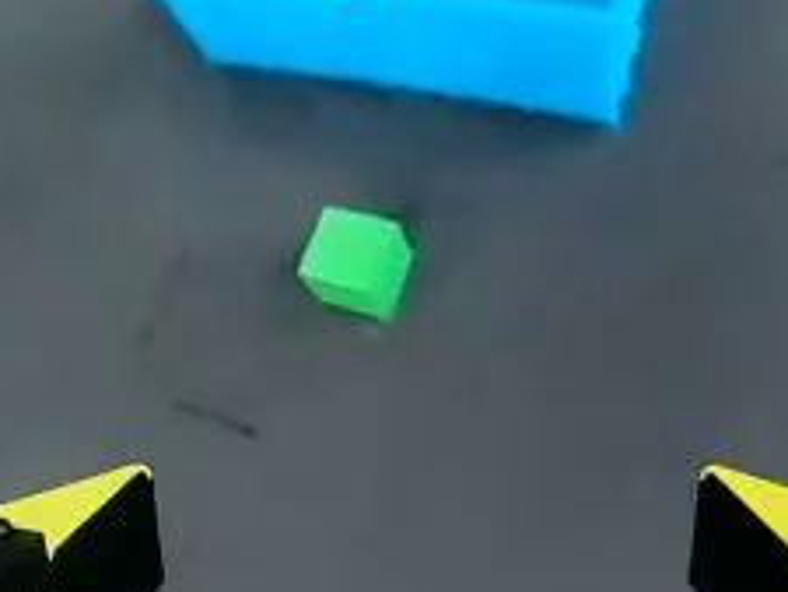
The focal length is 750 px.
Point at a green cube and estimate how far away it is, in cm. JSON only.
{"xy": [355, 267], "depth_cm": 27.0}
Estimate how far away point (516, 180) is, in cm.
30.7
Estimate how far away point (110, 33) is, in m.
0.409
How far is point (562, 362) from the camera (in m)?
0.268
